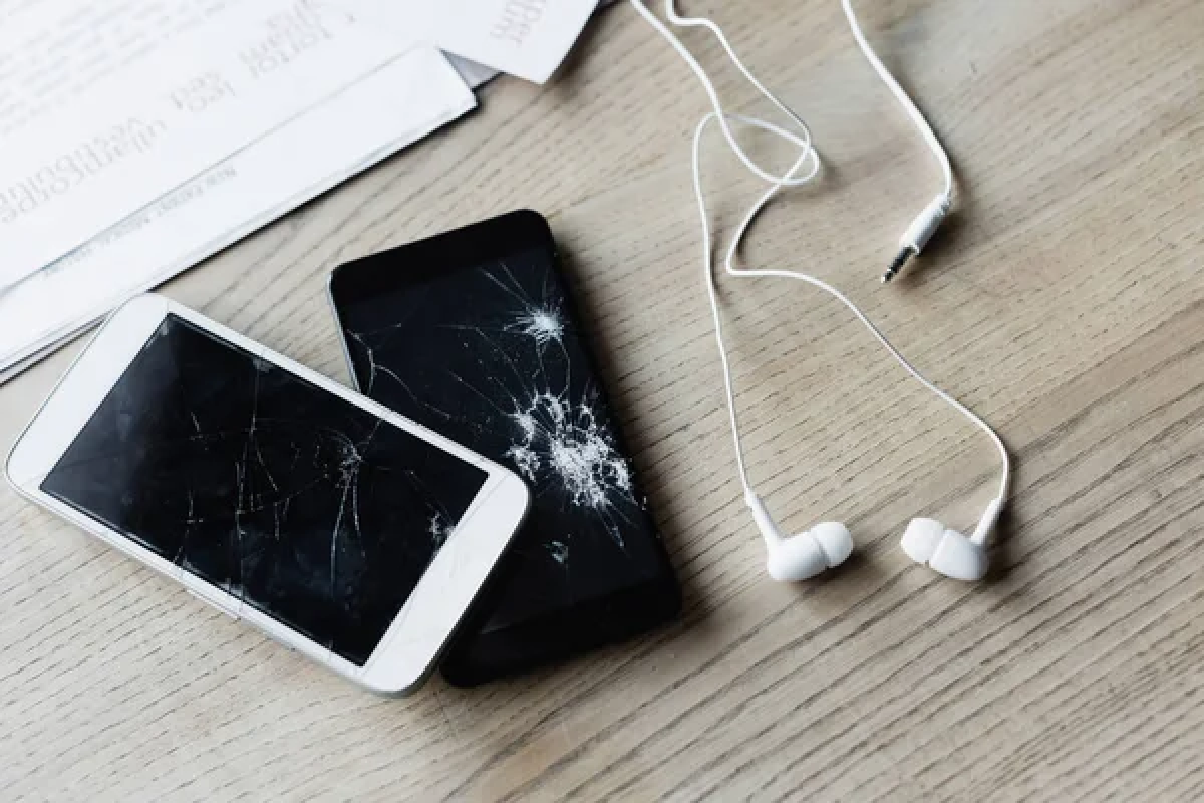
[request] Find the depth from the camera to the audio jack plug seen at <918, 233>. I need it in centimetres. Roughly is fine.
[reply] Close to 56 centimetres.
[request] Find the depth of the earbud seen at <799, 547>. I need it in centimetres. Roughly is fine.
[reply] Close to 54 centimetres.
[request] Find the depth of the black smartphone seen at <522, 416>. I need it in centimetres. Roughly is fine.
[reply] Close to 56 centimetres.
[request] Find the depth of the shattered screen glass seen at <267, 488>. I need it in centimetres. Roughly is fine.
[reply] Close to 54 centimetres.
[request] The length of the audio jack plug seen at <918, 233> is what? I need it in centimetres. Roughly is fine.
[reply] It comes to about 3 centimetres.
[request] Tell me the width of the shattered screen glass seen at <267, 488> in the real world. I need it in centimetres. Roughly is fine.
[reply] Something like 6 centimetres.
